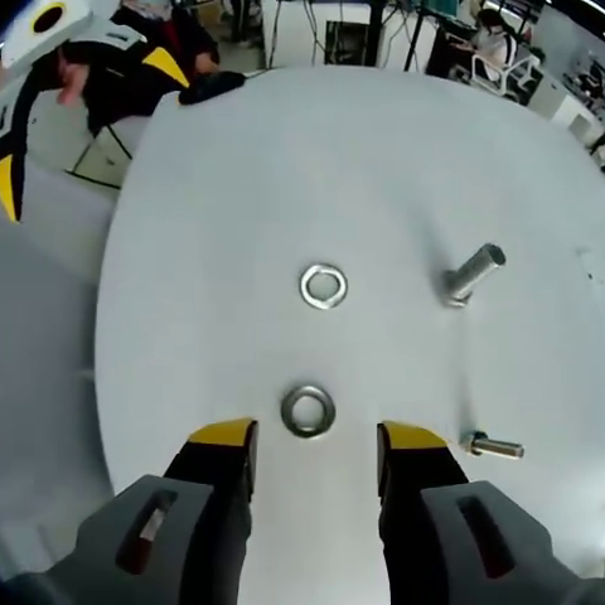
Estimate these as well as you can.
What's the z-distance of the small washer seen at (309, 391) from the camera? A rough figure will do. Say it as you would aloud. One hundred sixty-eight millimetres
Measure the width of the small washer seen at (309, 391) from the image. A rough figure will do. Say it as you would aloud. Thirty-four millimetres
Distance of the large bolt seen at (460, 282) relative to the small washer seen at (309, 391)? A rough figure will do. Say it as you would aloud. One hundred twenty-seven millimetres
